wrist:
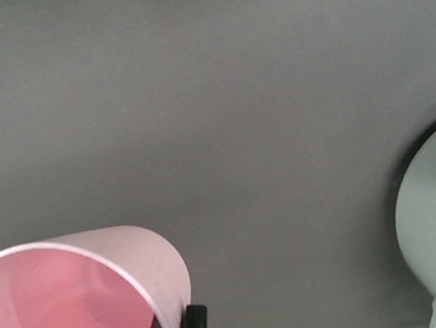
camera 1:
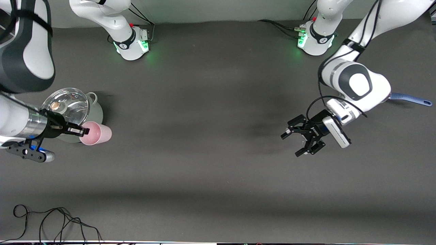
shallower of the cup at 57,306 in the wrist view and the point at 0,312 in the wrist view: point at 0,312 in the wrist view
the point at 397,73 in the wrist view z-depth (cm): 47
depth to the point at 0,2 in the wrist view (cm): 45
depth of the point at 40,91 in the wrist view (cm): 47
